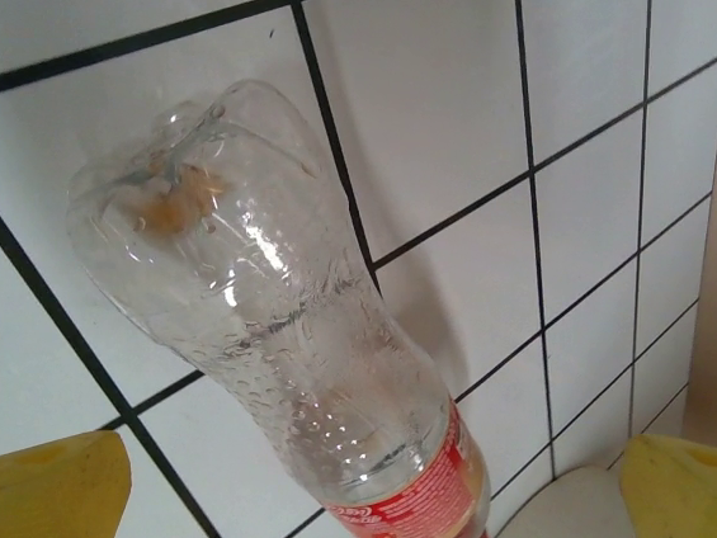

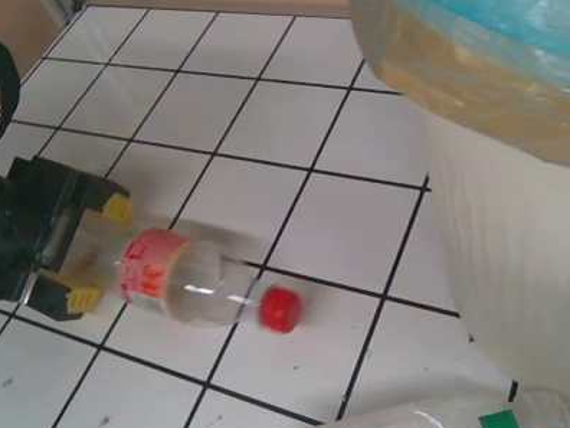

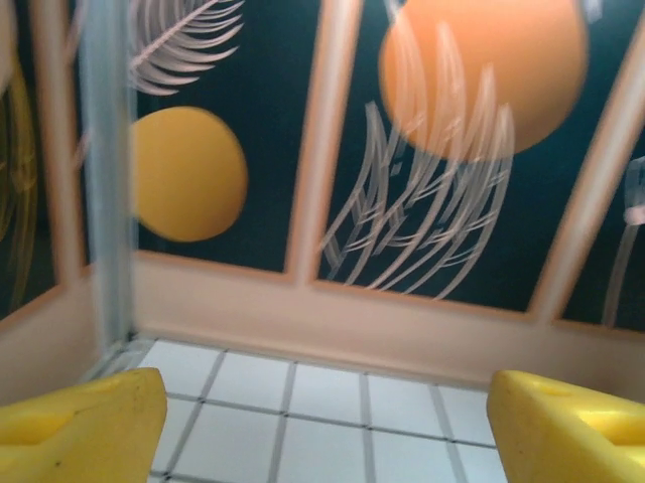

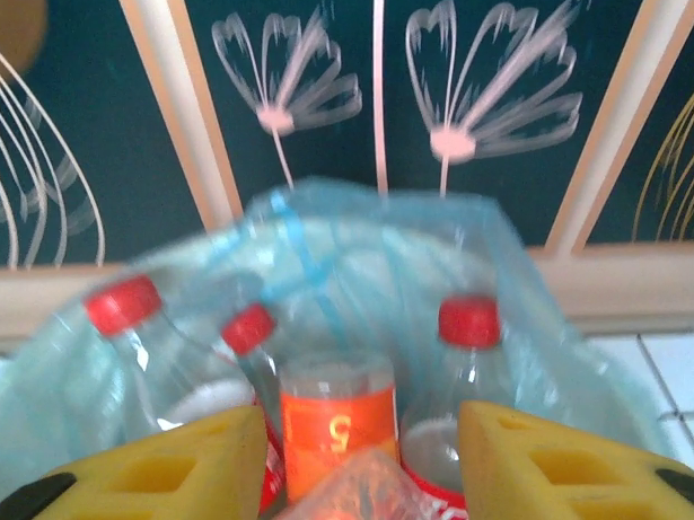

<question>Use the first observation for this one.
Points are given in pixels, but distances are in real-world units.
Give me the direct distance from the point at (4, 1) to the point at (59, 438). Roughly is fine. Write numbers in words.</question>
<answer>twelve centimetres</answer>
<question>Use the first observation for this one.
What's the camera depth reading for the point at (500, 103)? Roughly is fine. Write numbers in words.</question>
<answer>twenty-two centimetres</answer>
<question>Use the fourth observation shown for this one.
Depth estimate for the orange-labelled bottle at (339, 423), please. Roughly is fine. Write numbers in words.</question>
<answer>nineteen centimetres</answer>
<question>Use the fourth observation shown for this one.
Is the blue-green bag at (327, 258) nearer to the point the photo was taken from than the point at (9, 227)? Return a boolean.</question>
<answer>true</answer>
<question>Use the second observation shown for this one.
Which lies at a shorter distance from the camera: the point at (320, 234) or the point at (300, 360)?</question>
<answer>the point at (300, 360)</answer>
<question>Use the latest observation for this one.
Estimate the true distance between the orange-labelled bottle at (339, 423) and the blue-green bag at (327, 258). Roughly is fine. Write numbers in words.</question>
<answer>nine centimetres</answer>
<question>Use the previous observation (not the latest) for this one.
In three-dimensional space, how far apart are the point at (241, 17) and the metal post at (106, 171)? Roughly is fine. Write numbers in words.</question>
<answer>twenty-five centimetres</answer>
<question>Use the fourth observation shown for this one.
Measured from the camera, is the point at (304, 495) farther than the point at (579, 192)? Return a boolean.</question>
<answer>false</answer>
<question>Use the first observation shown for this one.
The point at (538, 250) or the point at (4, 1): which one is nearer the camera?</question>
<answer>the point at (4, 1)</answer>
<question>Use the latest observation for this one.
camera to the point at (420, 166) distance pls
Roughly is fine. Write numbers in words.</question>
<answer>thirty-nine centimetres</answer>
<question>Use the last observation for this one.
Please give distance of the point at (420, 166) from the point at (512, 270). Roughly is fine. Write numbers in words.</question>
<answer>twenty-two centimetres</answer>
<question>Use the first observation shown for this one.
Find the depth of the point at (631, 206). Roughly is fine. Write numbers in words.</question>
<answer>thirty-one centimetres</answer>
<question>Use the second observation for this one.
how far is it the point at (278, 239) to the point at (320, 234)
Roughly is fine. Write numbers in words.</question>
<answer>three centimetres</answer>
